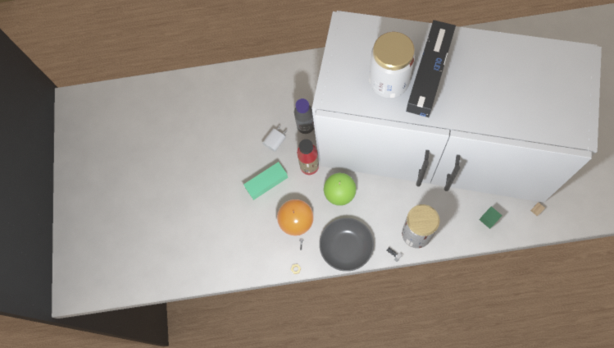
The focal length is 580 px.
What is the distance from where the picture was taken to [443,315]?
81.05 inches

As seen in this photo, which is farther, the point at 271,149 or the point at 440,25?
the point at 271,149

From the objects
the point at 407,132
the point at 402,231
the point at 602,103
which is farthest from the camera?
the point at 602,103

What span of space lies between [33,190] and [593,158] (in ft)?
4.11

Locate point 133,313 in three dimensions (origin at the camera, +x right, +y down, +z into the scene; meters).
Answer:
(-0.532, 0.426, 1.775)

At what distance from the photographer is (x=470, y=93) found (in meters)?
1.09

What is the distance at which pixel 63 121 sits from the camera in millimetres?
1431

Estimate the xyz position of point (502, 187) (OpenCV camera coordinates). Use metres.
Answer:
(0.421, 0.029, 1.244)

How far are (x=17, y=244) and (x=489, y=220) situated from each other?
3.225 ft

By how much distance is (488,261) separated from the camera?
83.19 inches

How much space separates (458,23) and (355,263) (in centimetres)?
156.4

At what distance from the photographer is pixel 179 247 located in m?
1.30

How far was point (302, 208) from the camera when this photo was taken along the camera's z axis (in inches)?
48.85

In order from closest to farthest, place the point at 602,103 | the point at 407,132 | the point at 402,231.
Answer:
the point at 407,132 < the point at 402,231 < the point at 602,103

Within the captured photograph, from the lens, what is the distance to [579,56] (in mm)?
1097

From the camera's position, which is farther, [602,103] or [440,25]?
[602,103]

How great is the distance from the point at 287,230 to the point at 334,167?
0.640 feet

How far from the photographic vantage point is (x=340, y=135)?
1.16 meters

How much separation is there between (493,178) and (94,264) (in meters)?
0.89

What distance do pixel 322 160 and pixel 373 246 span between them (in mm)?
224

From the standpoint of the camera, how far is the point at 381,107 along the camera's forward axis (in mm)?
1088

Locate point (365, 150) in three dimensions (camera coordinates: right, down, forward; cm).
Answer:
(12.1, -4.9, 120.2)
